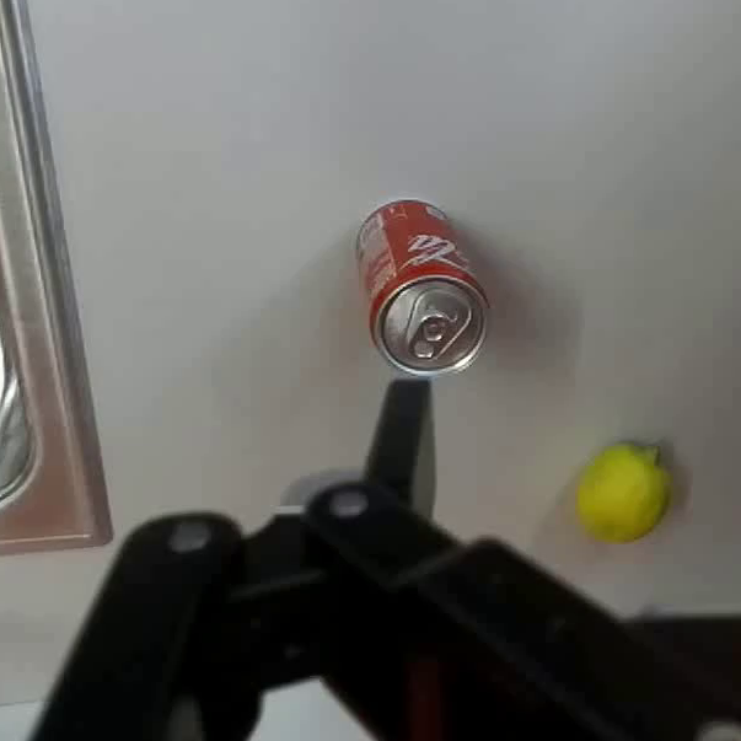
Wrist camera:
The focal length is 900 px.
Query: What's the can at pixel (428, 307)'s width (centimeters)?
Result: 5.0 centimeters
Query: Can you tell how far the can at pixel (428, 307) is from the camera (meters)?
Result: 0.409 meters
